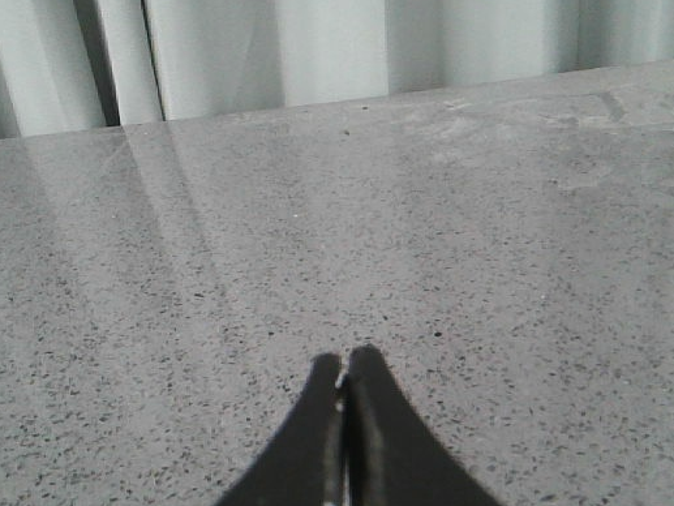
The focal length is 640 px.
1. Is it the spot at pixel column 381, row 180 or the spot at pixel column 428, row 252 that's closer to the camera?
The spot at pixel column 428, row 252 sits closer.
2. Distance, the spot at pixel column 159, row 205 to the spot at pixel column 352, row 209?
About 14.1 cm, straight-line.
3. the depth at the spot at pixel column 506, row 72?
65.0 cm or so.
